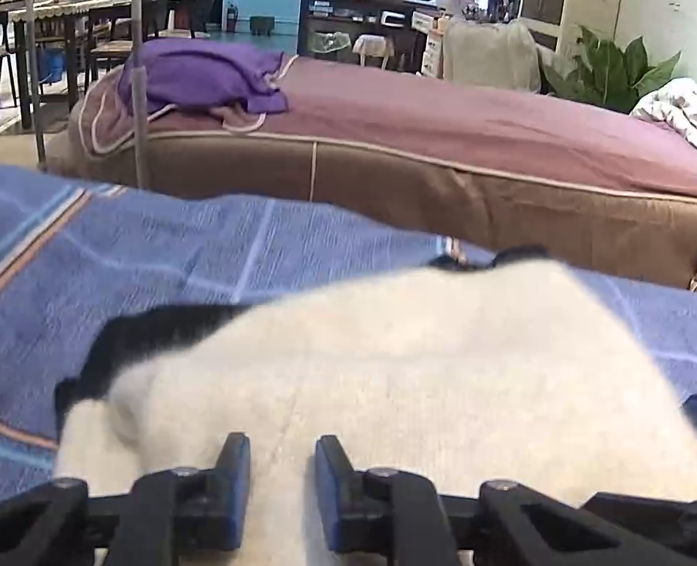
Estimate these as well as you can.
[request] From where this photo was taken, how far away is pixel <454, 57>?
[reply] around 249.0 cm
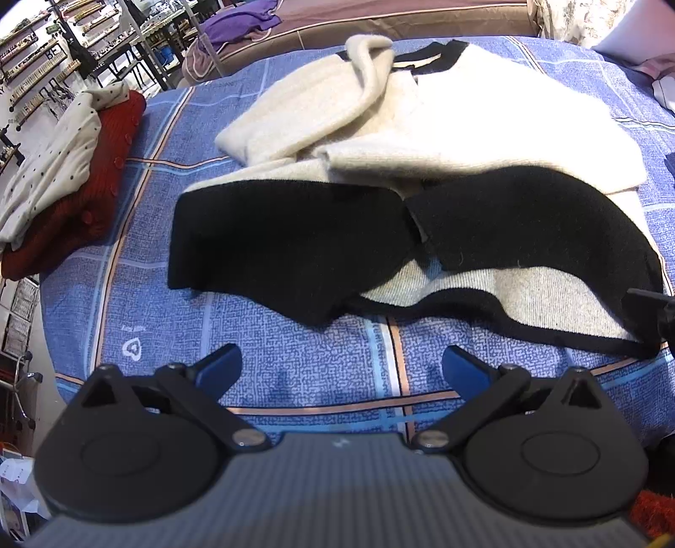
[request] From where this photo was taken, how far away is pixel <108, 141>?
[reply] around 30.8 cm
